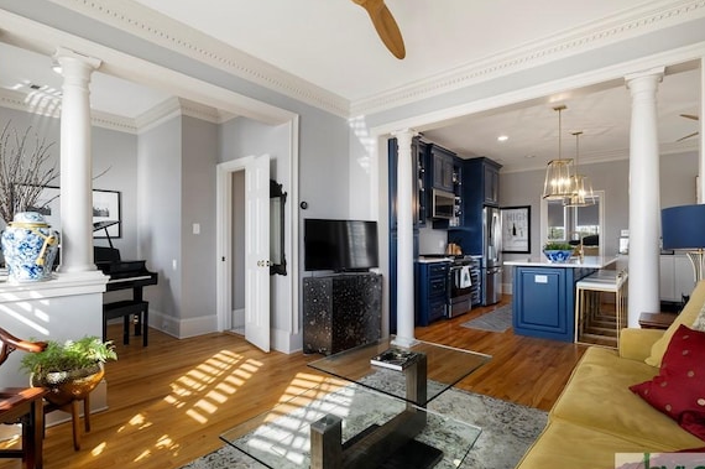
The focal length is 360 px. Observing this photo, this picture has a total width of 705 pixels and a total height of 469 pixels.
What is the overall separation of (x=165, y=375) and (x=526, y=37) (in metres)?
4.30

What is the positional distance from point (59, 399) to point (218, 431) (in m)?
0.92

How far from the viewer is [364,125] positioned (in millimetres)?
4465

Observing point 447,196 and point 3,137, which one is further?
point 447,196

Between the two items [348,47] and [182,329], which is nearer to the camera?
[348,47]

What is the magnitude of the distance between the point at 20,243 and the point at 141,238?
308 cm

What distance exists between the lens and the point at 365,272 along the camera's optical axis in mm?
4189

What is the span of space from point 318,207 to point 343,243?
0.52 m

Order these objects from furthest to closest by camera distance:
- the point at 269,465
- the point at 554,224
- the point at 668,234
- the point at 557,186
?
the point at 554,224 → the point at 557,186 → the point at 668,234 → the point at 269,465

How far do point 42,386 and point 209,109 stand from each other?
3.63 m

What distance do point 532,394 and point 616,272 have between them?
360 centimetres

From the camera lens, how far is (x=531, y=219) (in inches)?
308

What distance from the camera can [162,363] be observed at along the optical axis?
11.4 ft

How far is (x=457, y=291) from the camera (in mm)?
5668

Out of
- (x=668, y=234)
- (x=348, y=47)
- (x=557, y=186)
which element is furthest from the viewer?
(x=557, y=186)

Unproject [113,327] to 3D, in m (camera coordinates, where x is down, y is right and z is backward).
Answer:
(1.26, -3.25, -4.79)

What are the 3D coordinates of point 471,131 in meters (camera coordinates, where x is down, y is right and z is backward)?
(-1.53, 1.78, -5.44)

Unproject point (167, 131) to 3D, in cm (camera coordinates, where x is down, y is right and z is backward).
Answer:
(-133, -240, -465)

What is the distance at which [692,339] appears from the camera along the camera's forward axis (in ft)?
5.41

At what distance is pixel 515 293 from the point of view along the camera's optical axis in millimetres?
4726

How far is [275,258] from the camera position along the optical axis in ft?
13.1

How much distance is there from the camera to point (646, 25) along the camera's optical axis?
8.99 ft

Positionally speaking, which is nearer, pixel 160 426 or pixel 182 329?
pixel 160 426
